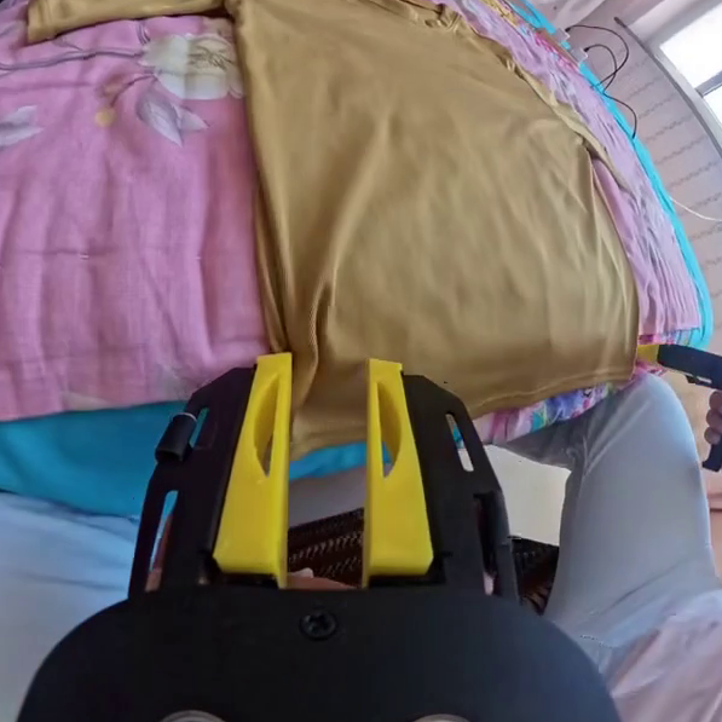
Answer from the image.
Distance from camera: which is greater, the point at column 109, row 175 or the point at column 601, row 555? Tell me briefly.
Looks like the point at column 601, row 555.

Which one is more distant from the lens: the point at column 504, row 134 or the point at column 514, row 358? Tell me briefly.
Farther: the point at column 504, row 134

Find the real distance, not the image one, between the point at column 542, row 410 and the point at column 504, row 134. Tell me briefly.
~0.278 m

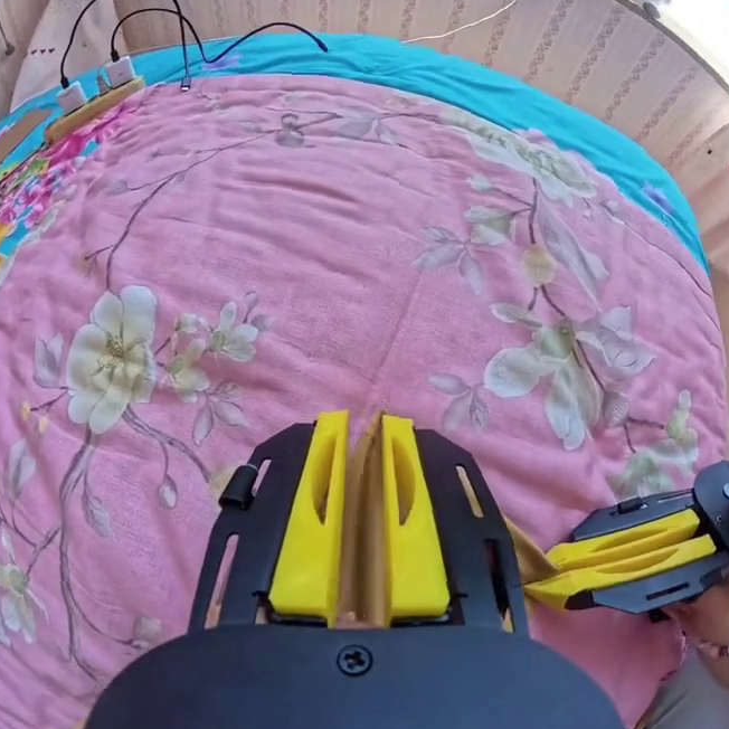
Distance from camera: which is greater, the point at column 139, row 581 or the point at column 623, row 378? Tell me briefly.
Looks like the point at column 623, row 378.

Which one is more distant from the lens: the point at column 258, row 559 or the point at column 466, row 172? Tell me briefly.
Farther: the point at column 466, row 172

Find the real distance, not the image one, between the point at column 139, row 581 and the point at column 258, row 559. Tell me briefly.
~0.135 m

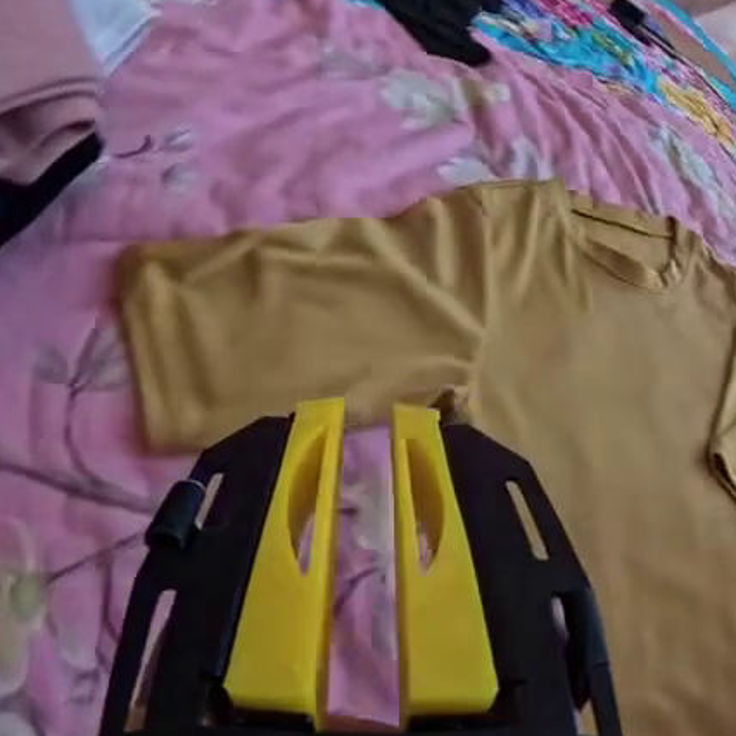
Distance from camera: which is greater, the point at column 254, row 332 or the point at column 382, row 560? Tell me briefly.
Looks like the point at column 254, row 332.

Which one is more distant from the lens: the point at column 209, row 313 or the point at column 170, row 23? Tell me briefly.
Farther: the point at column 170, row 23

Find the real distance, not the image one, between the point at column 170, row 23 and the point at column 254, row 332. Tell me briefly.
~0.356 m

